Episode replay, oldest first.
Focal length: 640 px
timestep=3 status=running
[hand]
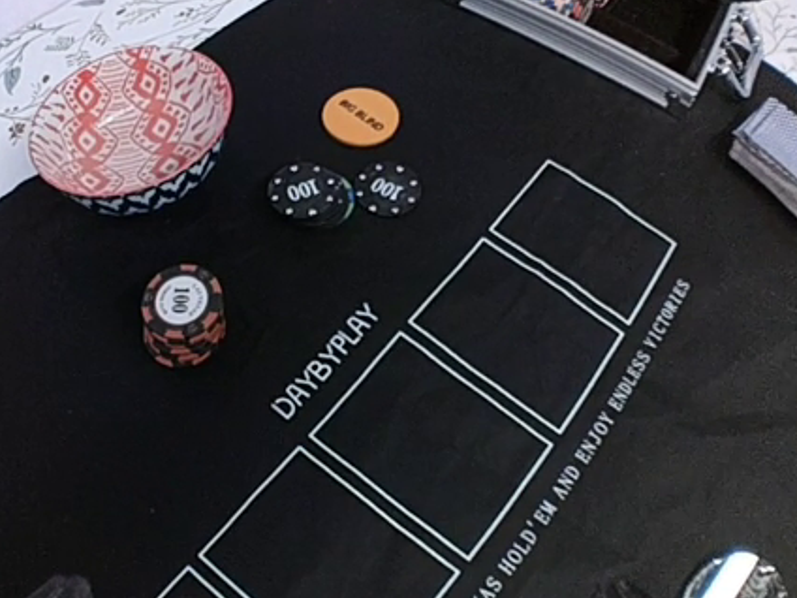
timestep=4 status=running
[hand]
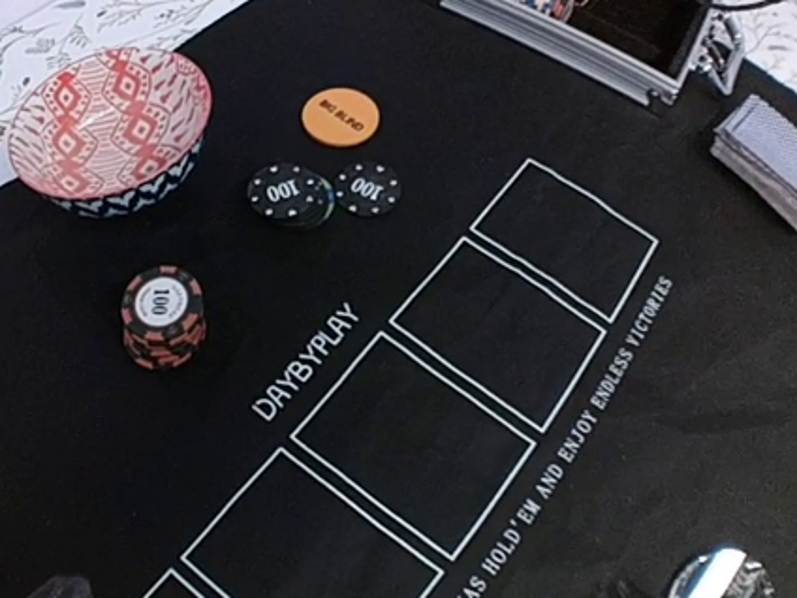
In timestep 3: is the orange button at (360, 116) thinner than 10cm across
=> yes
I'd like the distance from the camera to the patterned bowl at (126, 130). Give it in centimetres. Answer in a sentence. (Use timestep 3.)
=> The patterned bowl at (126, 130) lies at roughly 37.8cm from the camera.
